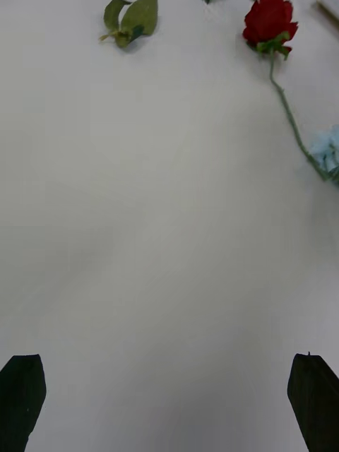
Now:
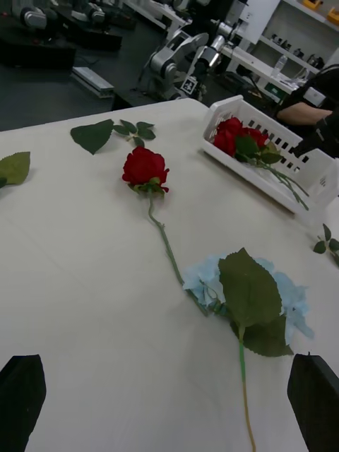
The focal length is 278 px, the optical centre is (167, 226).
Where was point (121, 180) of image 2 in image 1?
[241, 37]
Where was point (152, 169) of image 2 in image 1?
[281, 21]
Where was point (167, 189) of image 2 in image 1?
[289, 49]
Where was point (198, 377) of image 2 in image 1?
[318, 226]
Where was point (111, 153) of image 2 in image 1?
[225, 3]
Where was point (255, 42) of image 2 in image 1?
out of view
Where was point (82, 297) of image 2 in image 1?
[223, 150]
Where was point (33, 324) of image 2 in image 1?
[190, 166]
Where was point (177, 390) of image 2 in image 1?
[303, 233]
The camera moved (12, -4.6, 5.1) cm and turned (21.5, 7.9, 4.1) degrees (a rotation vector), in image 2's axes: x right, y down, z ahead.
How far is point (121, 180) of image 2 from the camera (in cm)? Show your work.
Same point in image 1: (241, 37)
Lens distortion: small
Without the rotation = (241, 37) rotated by (-21.5, -7.9, -4.1) degrees = (185, 163)
Parallax in x = 185 - 121 = 64 px
Pixels from centre = 185 - 167 = 18 px
Depth = (focal length * move right - pixels from centre * move ahead) / parallax = (278 * 12 - 18 * 5.1) / 64 = (3336 - 91.8) / 64 = 3244.2 / 64 = 50.7 cm
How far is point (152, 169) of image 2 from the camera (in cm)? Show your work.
Same point in image 1: (281, 21)
Lens distortion: too large to triangulate
Estimated depth ≈ 47.9 cm
